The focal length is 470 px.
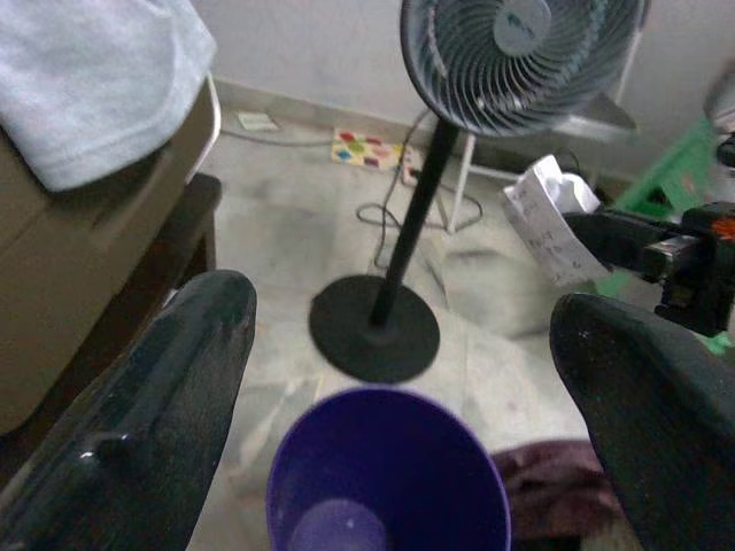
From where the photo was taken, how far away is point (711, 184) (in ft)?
3.183

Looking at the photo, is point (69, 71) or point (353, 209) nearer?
point (69, 71)

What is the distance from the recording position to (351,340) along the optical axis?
3.219 feet

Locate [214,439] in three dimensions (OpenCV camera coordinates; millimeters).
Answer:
(-27, 28, 81)

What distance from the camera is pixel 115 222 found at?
32.5cm

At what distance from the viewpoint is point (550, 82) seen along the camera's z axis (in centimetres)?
56.7

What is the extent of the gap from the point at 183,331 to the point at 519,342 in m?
1.136

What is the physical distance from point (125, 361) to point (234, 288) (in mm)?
30

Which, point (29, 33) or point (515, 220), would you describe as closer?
point (29, 33)

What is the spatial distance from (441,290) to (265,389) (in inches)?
19.89

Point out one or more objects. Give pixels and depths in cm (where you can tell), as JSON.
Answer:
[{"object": "bin", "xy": [385, 488]}, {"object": "wrapper", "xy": [548, 219], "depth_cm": 30.6}]

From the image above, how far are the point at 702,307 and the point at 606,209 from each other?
0.278 feet

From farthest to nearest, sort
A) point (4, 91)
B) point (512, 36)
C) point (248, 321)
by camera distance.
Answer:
point (512, 36), point (4, 91), point (248, 321)

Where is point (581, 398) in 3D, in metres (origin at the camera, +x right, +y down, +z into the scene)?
(0.040, 0.024, 0.089)

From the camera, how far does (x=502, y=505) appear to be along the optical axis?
55.4cm

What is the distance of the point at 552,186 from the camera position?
0.309 metres

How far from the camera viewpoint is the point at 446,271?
1224mm

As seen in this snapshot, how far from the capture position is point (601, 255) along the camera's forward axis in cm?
27.0
